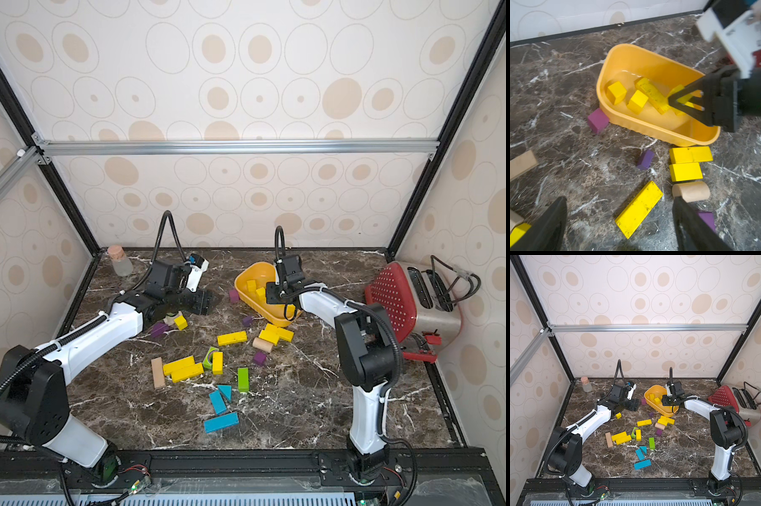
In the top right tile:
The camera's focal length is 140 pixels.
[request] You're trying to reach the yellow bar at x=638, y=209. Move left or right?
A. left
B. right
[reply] B.
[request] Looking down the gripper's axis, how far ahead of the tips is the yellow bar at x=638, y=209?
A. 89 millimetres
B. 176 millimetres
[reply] A.
